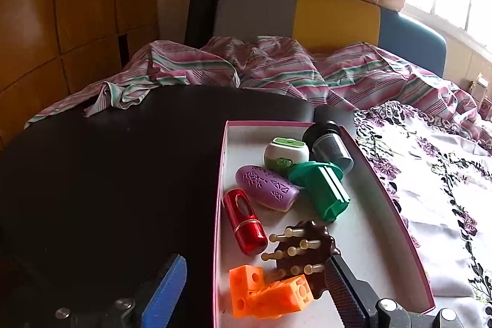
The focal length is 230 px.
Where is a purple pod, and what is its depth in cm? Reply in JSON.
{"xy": [267, 188], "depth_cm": 23.8}
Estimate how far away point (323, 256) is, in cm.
15.4
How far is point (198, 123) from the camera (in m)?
0.400
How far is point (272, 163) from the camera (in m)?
0.256
